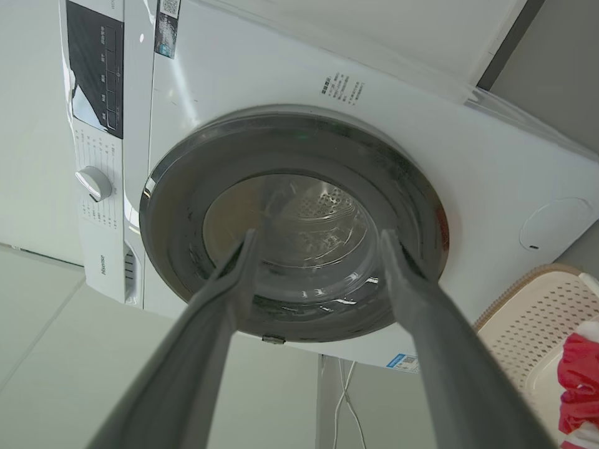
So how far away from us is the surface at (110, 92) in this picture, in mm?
roughly 413 mm
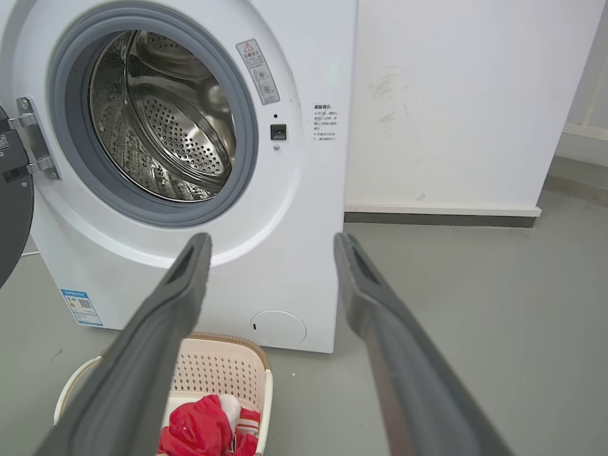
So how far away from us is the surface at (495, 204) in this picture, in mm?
roughly 1087 mm
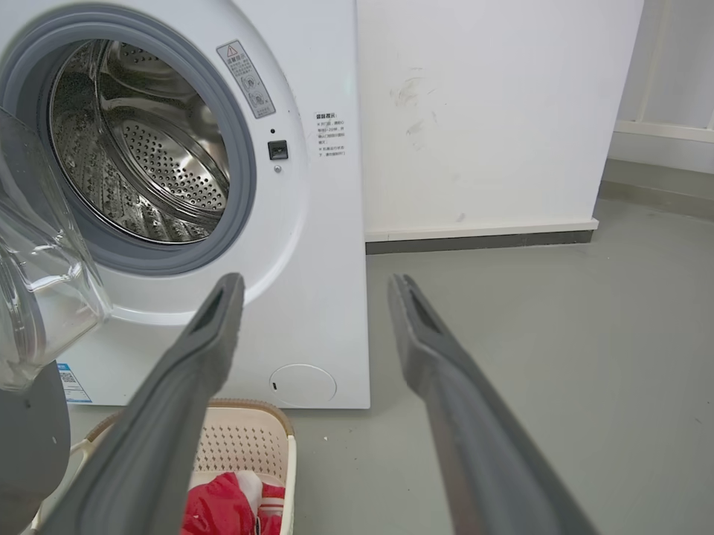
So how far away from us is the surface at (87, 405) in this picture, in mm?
roughly 681 mm
